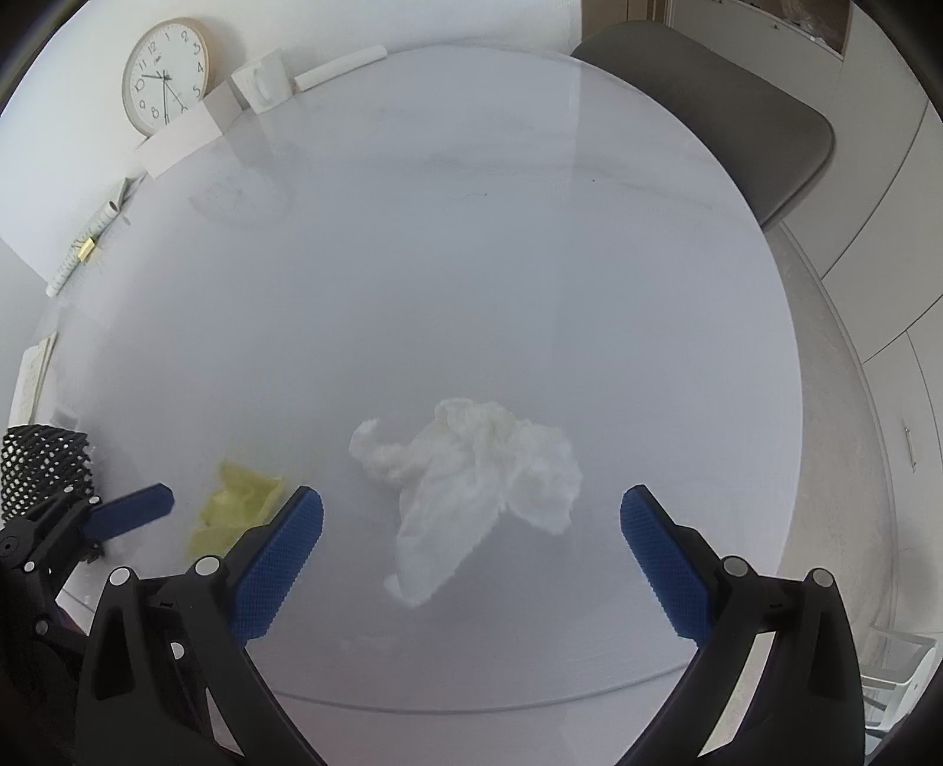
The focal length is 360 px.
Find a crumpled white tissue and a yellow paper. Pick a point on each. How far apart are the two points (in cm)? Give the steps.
Crumpled white tissue: pixel (471, 472), depth ≈ 14.9 cm
Yellow paper: pixel (236, 506), depth ≈ 13.3 cm
Offset in the image plane ≈ 10.7 cm
Depth offset = 14.9 - 13.3 = 1.6 cm
Total distance = √(offset in the image plane² + depth offset²) = √(10.7² + 1.6²) = 10.8 cm
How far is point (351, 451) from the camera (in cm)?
15.8
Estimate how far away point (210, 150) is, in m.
0.356
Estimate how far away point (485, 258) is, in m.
0.191
